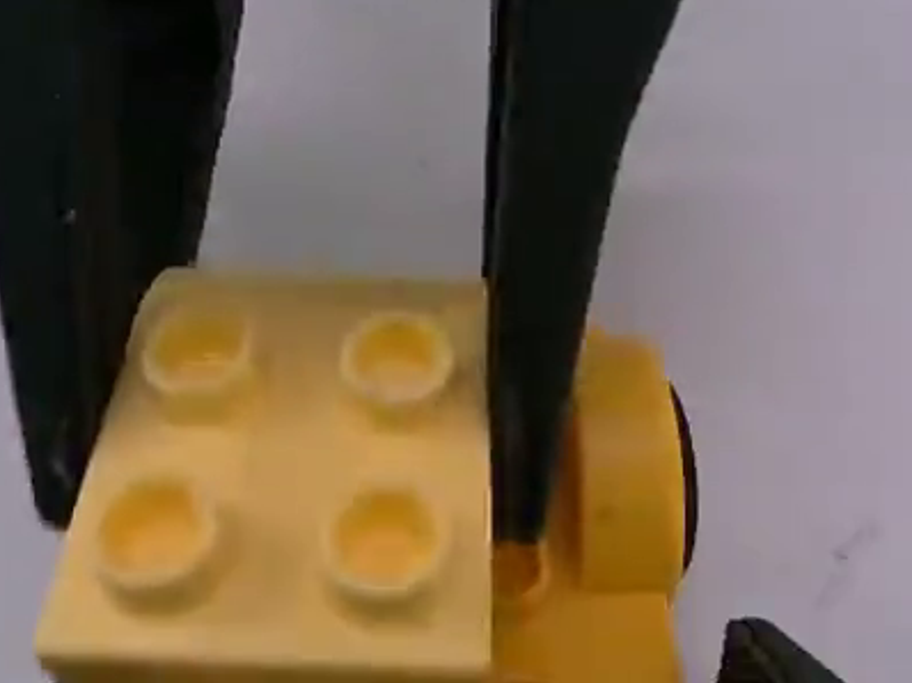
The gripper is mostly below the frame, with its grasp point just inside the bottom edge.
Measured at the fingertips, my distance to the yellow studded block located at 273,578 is 0.035 m.
